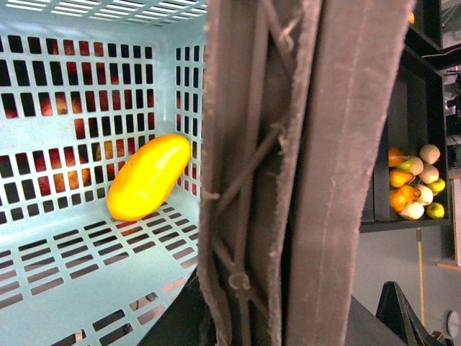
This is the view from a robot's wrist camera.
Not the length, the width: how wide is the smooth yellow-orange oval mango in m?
That'd be about 0.055 meters.
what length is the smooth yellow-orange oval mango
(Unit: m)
around 0.111 meters
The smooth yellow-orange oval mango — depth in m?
It's about 0.296 meters away.
